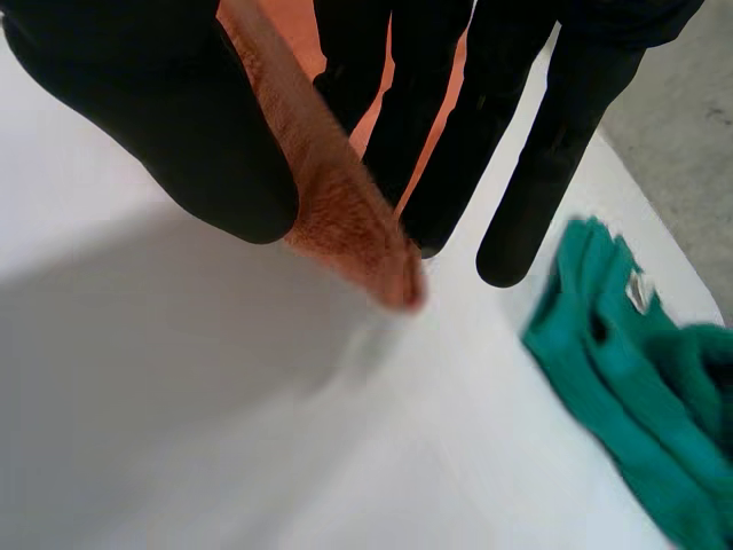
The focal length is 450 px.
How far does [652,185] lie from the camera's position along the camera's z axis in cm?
58.0

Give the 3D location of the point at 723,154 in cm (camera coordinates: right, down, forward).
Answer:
(42.3, -13.7, 52.3)

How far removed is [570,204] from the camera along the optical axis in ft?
1.325

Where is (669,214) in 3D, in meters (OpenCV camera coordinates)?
(0.398, -0.073, 0.580)

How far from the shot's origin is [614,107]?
0.571m

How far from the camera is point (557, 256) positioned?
0.328 metres

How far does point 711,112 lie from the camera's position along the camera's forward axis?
51.6 centimetres

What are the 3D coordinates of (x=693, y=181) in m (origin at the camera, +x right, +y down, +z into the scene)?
(0.409, -0.111, 0.552)

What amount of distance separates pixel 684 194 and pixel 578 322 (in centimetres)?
40.3

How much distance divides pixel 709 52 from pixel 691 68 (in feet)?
0.067

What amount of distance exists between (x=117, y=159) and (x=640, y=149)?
0.614 metres

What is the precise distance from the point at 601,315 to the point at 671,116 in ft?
1.267

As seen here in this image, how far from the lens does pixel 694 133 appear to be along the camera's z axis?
0.533m

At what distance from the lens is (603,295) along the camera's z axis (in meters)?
0.317

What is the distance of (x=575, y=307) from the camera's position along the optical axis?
29.3cm

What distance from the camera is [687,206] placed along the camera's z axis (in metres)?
0.566
